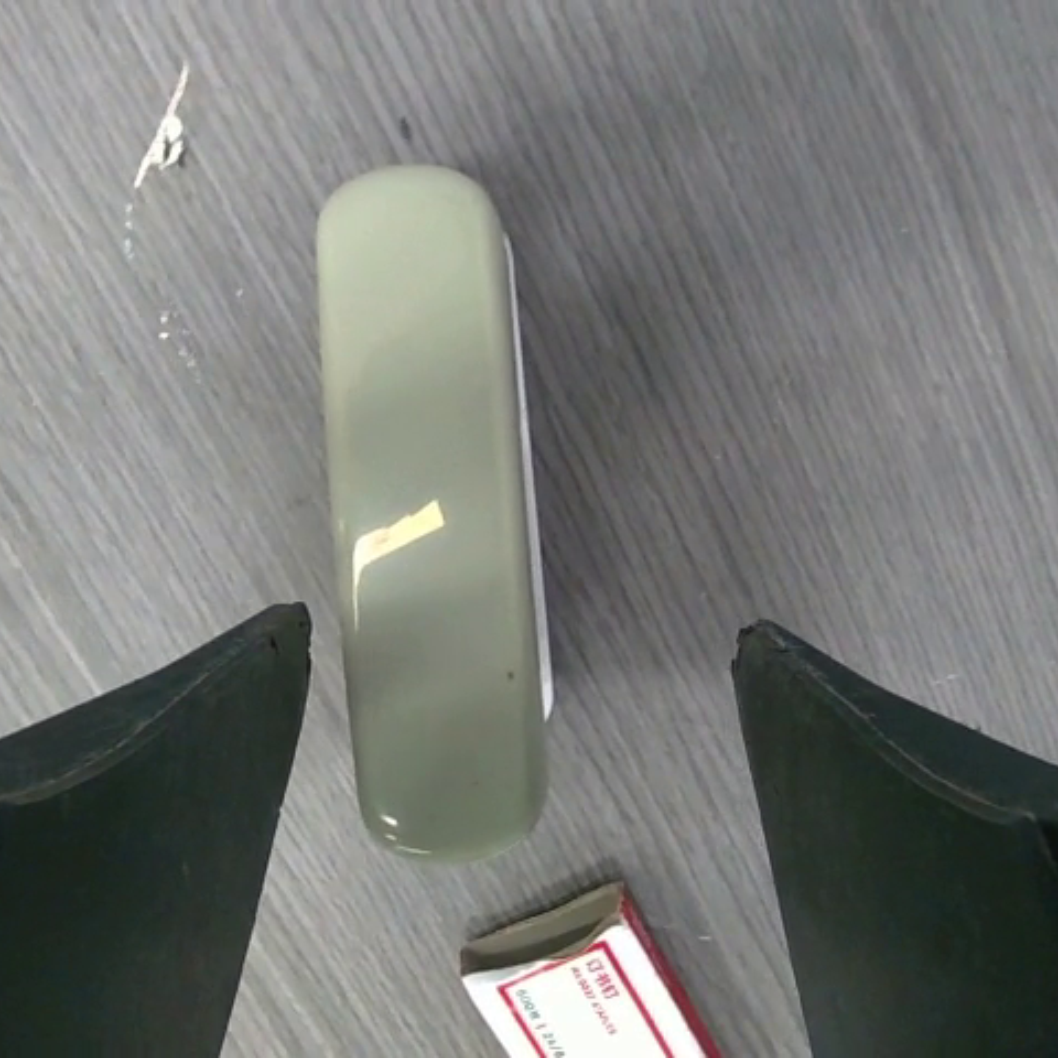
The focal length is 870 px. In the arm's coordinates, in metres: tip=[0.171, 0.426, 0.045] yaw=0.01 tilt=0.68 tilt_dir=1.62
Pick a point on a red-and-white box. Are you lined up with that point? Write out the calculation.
Red-and-white box: at (571, 981)
Where the gripper would land if lowered straight down: (518, 632)
Error right in the picture ≈ 0.011 m
Error up in the picture ≈ -0.084 m
Picture right, in the arm's axes = (cos(yaw), sin(yaw)) = (cos(0.01), sin(0.01)) = (1.000, 0.010)
Picture up, in the arm's axes = (-sin(yaw), cos(yaw)) = (-0.010, 1.000)
Move = error right × picture right + error up × picture up = 0.011 × (1.000, 0.010) + (-0.084) × (-0.010, 1.000) = (0.012, -0.084) m
Target = tip + move = (0.171, 0.426) + (0.012, -0.084) = (0.183, 0.342) m
Distance to move = √(0.012² + (-0.084)²) = 0.085 m
Lined up (within 0.02 m)? 0.085 ≥ 0.02, so no
